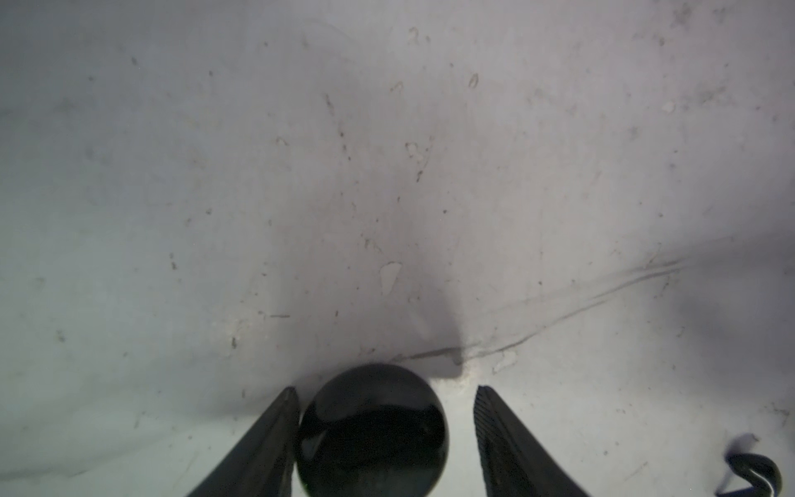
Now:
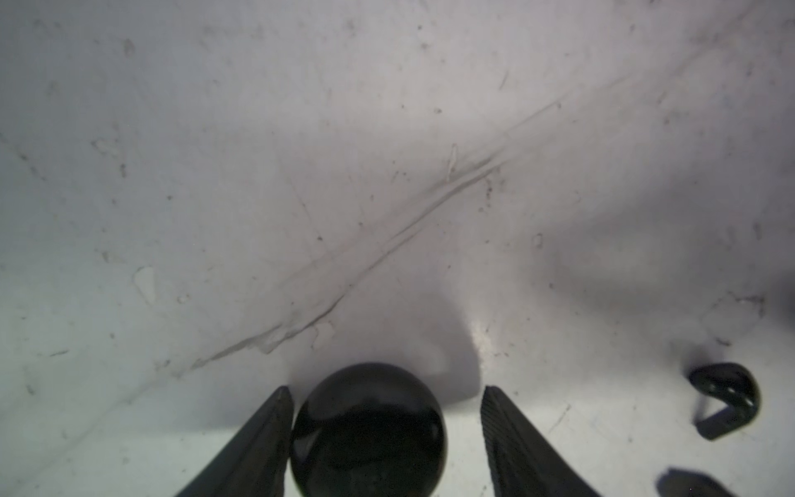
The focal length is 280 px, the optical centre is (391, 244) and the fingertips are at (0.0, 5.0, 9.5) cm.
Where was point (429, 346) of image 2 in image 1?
[575, 391]
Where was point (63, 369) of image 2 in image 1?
[278, 331]
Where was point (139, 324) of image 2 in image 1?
[365, 310]
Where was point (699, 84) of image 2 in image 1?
out of view
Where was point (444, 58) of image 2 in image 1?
[681, 179]
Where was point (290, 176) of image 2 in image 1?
[542, 227]
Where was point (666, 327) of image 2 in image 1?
[726, 419]
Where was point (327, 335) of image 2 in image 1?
[508, 362]
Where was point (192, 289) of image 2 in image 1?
[424, 293]
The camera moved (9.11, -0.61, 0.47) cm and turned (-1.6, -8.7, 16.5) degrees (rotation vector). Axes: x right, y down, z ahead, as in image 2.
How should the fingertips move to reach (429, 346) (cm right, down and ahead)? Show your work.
Same point in image 1: (575, 391)
Lens distortion: small
Corrected for the turn = (575, 391) rotated by (1.6, 8.7, -16.5) degrees = (679, 329)
Parallax in x = 679 - 429 = 250 px
Pixels from centre = 679 - 391 = 288 px
Depth = (focal length * move right - pixels from centre * move ahead) / parallax = (280 * 9.11 - 288 * 0.47) / 250 = (2550.8 - 135.36) / 250 = 2415.44 / 250 = 9.7 cm
Right of the camera ≈ 1.3 cm
Down from the camera ≈ 3.3 cm
Offset = (right, down, depth) - fingertips = (1.3, 3.3, 9.7) - (0.0, 5.0, 9.5) = (1.3, -1.7, 0.2) cm
Between the fingers? maybe
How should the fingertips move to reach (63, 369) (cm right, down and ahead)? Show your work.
Same point in image 1: (278, 331)
Lens distortion: small
Corrected for the turn = (278, 331) rotated by (1.6, 8.7, -16.5) degrees = (351, 340)
Parallax in x = 351 - 63 = 288 px
Pixels from centre = 351 - 391 = -40 px
Depth = (focal length * move right - pixels from centre * move ahead) / parallax = (280 * 9.11 - (-40) * 0.47) / 288 = (2550.8 - (-18.8)) / 288 = 2569.6 / 288 = 8.9 cm
Right of the camera ≈ -10.5 cm
Down from the camera ≈ 3.7 cm
Offset = (right, down, depth) - fingertips = (-10.5, 3.7, 8.9) - (0.0, 5.0, 9.5) = (-10.5, -1.3, -0.6) cm
Between the fingers? no
